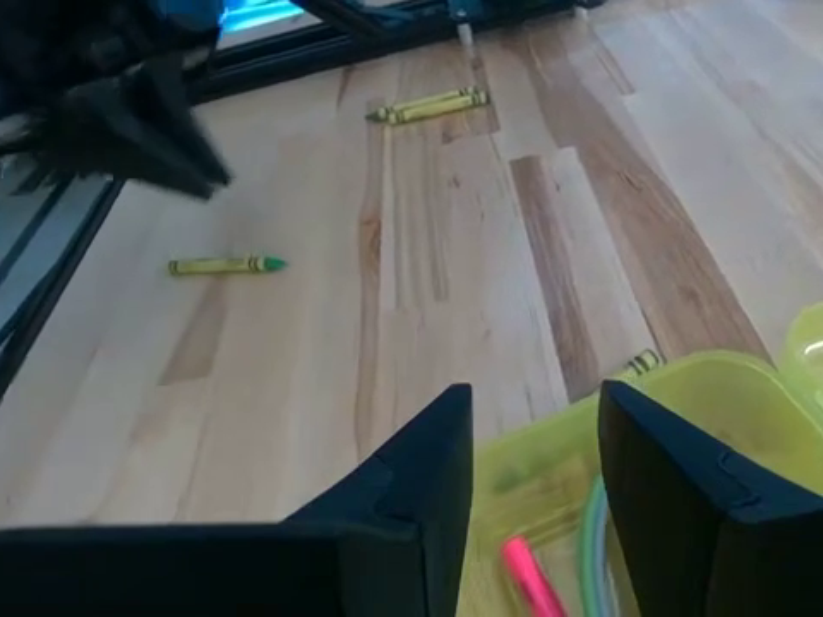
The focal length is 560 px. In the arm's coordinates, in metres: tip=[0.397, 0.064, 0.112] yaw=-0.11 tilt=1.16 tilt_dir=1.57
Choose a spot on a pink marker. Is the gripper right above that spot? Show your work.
Pink marker: pixel (532, 581)
Going straight down, the gripper lands at: (591, 592)
Offset right in the image ≈ -0.019 m
Offset up in the image ≈ 0.003 m
Image right, in the arm's axes = (cos(yaw), sin(yaw)) = (cos(-0.11), sin(-0.11)) = (0.994, -0.110)
Image up, in the arm's axes = (-sin(yaw), cos(yaw)) = (0.110, 0.994)
Move = offset right × image right + offset up × image up = -0.019 × (0.994, -0.110) + 0.003 × (0.110, 0.994) = (-0.019, 0.005) m
New position = tip + move = (0.397, 0.064) + (-0.019, 0.005) = (0.378, 0.069) m
Length of the move = √((-0.019)² + 0.005²) = 0.01965 m
Lined up (within 0.02 m)? 0.01965 < 0.02, so yes
